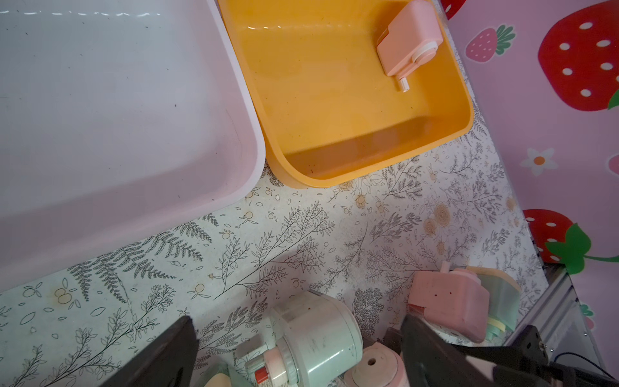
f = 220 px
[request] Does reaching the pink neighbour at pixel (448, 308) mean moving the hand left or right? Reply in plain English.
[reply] To grasp the pink neighbour at pixel (448, 308), the jaws have to slide right.
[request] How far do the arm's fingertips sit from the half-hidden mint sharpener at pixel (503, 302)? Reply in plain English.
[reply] The Euclidean distance from the gripper fingertips to the half-hidden mint sharpener at pixel (503, 302) is 32.2 cm.
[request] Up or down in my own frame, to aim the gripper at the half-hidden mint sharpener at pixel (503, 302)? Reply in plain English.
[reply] In the gripper's frame, the vertical direction toward the half-hidden mint sharpener at pixel (503, 302) is down.
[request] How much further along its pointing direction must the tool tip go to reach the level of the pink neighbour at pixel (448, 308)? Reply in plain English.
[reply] Moving straight along its axis, the tool tip reaches the level of the pink neighbour at pixel (448, 308) after 11.5 cm.
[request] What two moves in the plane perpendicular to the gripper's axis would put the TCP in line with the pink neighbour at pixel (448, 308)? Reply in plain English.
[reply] The in-plane displacement from the gripper axis to the pink neighbour at pixel (448, 308) amounts to 17.7 cm to the right and 14.1 cm down.
